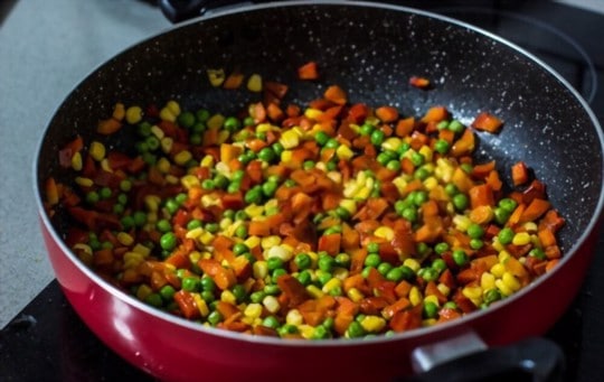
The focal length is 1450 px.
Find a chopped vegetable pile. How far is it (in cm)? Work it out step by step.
Position in the image: (305, 215)
Opposite edges: (46, 197), (556, 229)
Size in pixels = √((556 − 46)² + (229 − 197)²) = 511 px
Actual size ≈ 24.0 cm
Distance from the camera = focal length × actual size ÷ size in pixels = 1450 × 24.0 ÷ 511 = 68.1 cm
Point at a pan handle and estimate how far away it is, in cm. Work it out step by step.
Position in the image: (488, 362)
Opposite edges: (394, 380), (564, 360)
Size in pixels = √((564 − 394)² + (380 − 360)²) = 171 px
Actual size ≈ 6.0 cm
Distance from the camera = focal length × actual size ÷ size in pixels = 1450 × 6.0 ÷ 171 = 50.9 cm
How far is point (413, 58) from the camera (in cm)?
74.1
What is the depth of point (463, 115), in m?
0.733
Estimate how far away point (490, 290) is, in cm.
62.9
